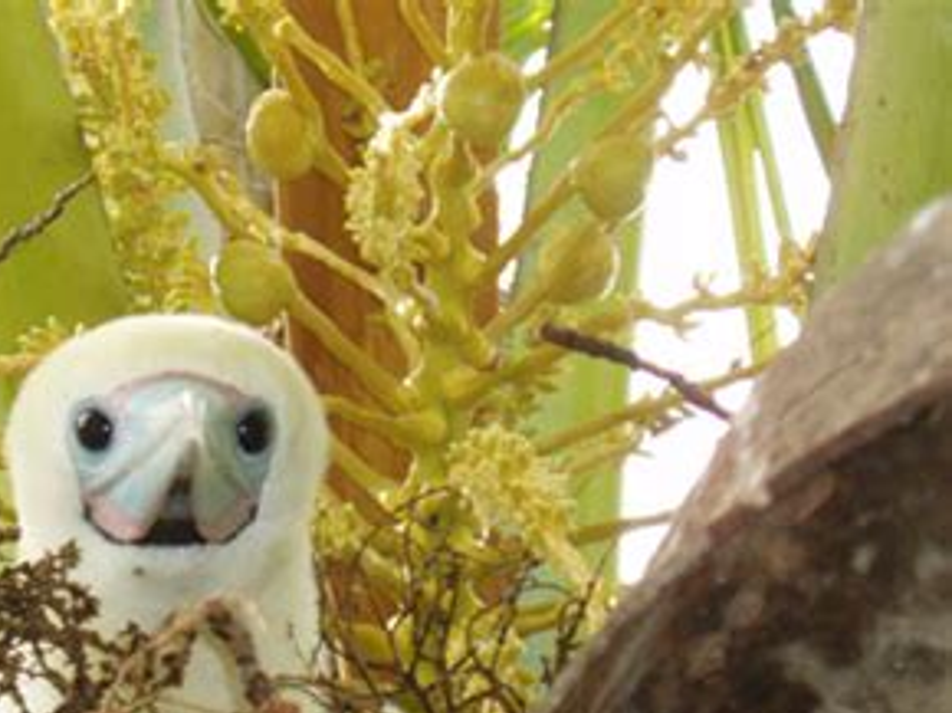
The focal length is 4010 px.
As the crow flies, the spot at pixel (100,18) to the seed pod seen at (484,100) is 0.16 m.
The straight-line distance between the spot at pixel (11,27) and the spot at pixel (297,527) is 0.24 m.
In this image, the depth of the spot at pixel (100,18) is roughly 1.54 m.
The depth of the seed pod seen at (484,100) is 1.47 m.
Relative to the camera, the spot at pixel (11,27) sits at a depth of 1.60 m.
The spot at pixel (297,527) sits 1.67 m from the camera.
